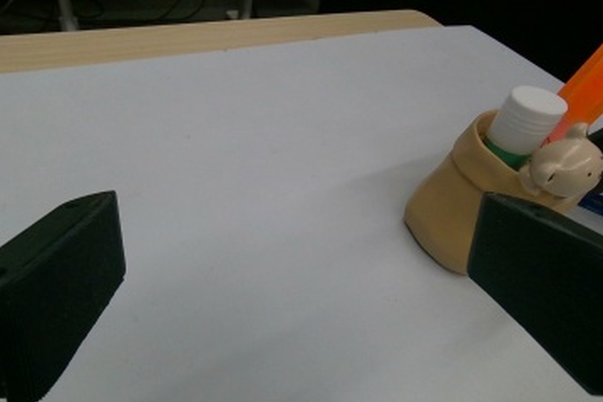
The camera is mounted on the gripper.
To grasp the white-capped stick, the gripper must open about 1 in.
The camera's distance to the white-capped stick comes out to 7 in.
From the lens, the orange highlighter is about 7 in away.
